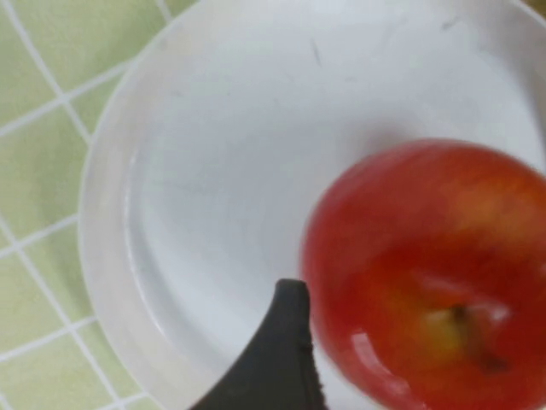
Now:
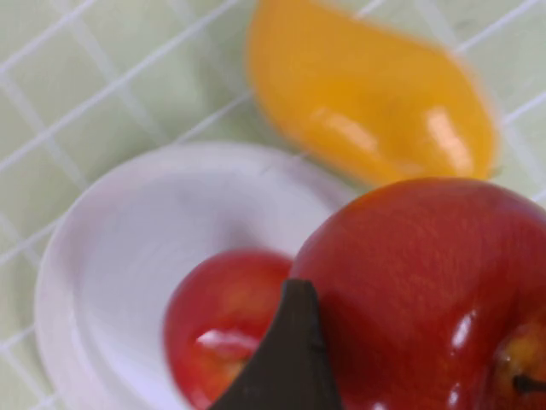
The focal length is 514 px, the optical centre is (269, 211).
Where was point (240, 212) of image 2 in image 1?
[370, 102]
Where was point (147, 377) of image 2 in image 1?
[205, 313]
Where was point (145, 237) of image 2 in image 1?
[229, 124]
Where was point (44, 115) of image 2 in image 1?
out of view
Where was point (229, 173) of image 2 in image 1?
[366, 42]
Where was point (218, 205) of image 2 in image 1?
[341, 89]
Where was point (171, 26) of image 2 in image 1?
out of view
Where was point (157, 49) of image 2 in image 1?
out of view
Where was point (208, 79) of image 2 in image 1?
out of view
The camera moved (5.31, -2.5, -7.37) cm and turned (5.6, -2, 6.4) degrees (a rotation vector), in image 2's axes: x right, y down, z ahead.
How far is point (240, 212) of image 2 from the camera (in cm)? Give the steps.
Match in image 1: (370, 102)
Lens distortion: small
With the camera's turn undone = (370, 102) rotated by (-5.6, 2, -6.4) degrees = (377, 142)
Parallax in x = 377 - 240 = 137 px
Pixels from centre = 377 - 269 = 108 px
Depth = (focal length · move right - pixels from centre · move ahead) / parallax = (514 · 5.31 - 108 · (-7.37)) / 137 = (2729.34 - (-795.96)) / 137 = 3525.3 / 137 = 25.7 cm
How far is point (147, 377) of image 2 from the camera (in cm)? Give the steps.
Match in image 1: (205, 313)
Lens distortion: small
With the camera's turn undone = (205, 313) rotated by (-5.6, 2, -6.4) degrees = (237, 372)
Parallax in x = 237 - 147 = 90 px
Pixels from centre = 237 - 269 = -32 px
Depth = (focal length · move right - pixels from centre · move ahead) / parallax = (514 · 5.31 - (-32) · (-7.37)) / 90 = (2729.34 - 235.84) / 90 = 2493.5 / 90 = 27.7 cm
